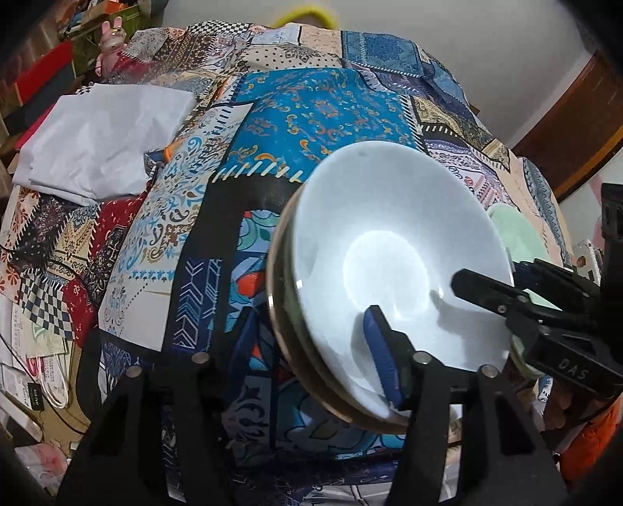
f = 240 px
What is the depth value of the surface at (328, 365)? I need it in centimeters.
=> 7.6 cm
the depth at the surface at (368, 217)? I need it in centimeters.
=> 14.1 cm
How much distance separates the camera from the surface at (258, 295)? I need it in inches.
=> 4.8 in
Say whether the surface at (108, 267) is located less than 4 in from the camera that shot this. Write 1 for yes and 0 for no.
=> 0
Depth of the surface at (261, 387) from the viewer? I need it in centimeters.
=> 10.5 cm
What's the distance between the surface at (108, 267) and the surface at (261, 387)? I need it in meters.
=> 0.227 m
